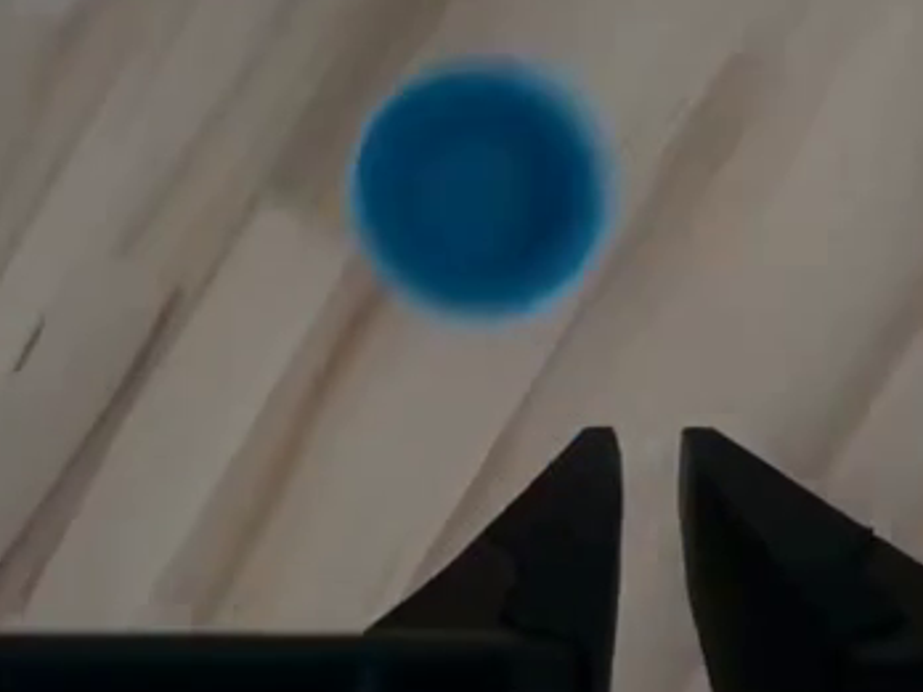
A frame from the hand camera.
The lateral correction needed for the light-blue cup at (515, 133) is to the left.
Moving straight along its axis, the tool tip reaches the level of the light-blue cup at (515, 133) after 196 millimetres.
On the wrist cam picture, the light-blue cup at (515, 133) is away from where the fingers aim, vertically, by 18 millimetres up.
